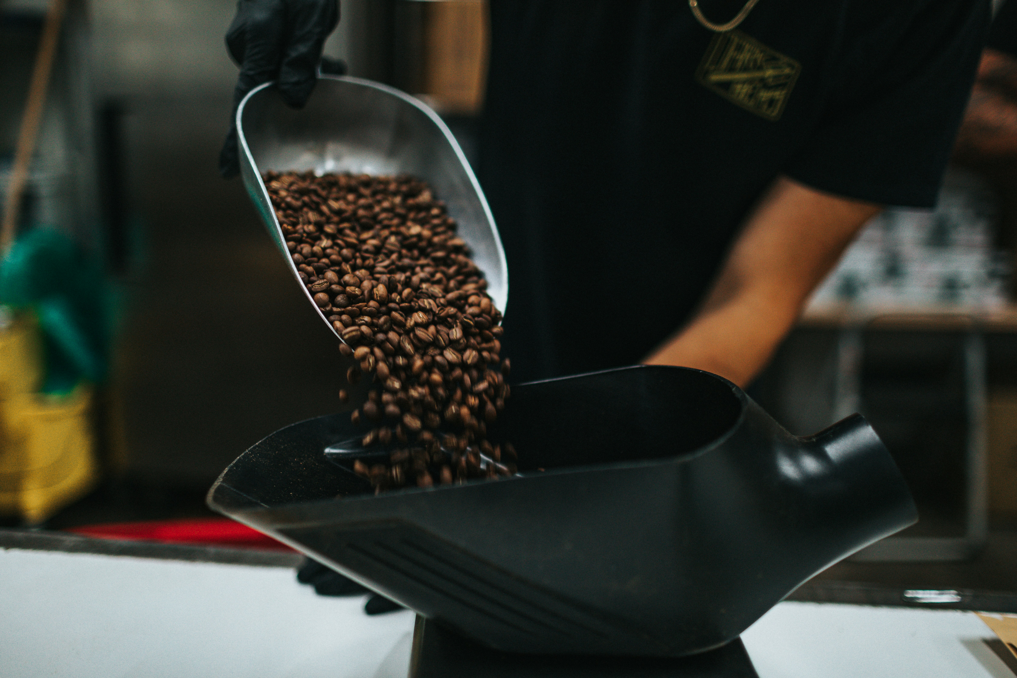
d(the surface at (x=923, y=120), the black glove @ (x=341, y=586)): 52 centimetres.
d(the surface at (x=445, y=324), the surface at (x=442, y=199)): 14 centimetres.
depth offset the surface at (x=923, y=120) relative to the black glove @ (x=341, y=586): 12 centimetres.
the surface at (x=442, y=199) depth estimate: 65 centimetres.
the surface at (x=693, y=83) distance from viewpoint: 70 centimetres.
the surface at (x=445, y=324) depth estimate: 54 centimetres.
